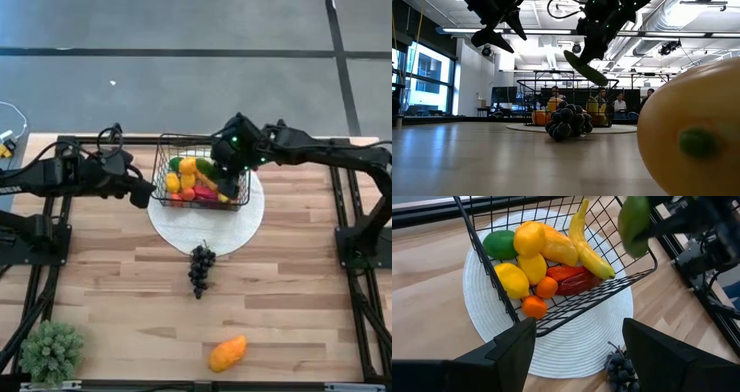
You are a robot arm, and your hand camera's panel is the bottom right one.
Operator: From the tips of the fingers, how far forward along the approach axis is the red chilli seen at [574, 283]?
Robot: About 0.24 m
